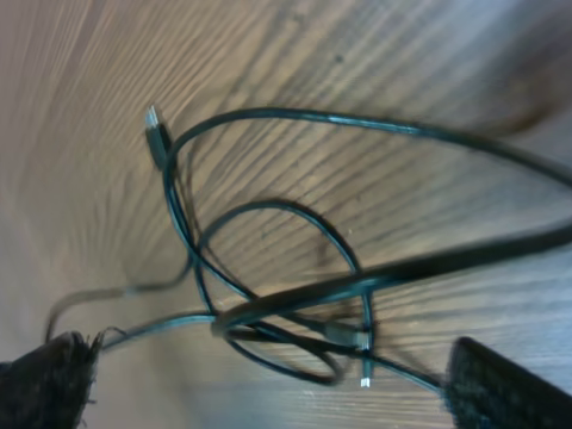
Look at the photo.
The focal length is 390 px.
Depth to pixel (348, 391), please. A rough figure will do. Reply in plain English. Answer: The camera is 245 mm from pixel (348, 391).
Work out whether pixel (168, 99) or pixel (476, 372) is the more distant one. Reply in plain English. Answer: My answer is pixel (168, 99).
distance from pixel (461, 206) to pixel (74, 142)? A rough figure will do. Reply in plain English. Answer: approx 301 mm
At what distance from the camera does pixel (461, 206) appear? A rough figure will do. Reply in plain English. Answer: Somewhere near 160 mm.
Checking: how far is pixel (168, 99) from pixel (476, 372)? A rough figure will do. Reply in plain English. Answer: Estimated: 215 mm.
Q: distance between pixel (342, 300) and pixel (348, 391)? A rough figure will do. Reply in plain English. Answer: Close to 70 mm.
which one is more distant pixel (342, 300) or pixel (74, 142)
Reply in plain English. Answer: That would be pixel (74, 142).
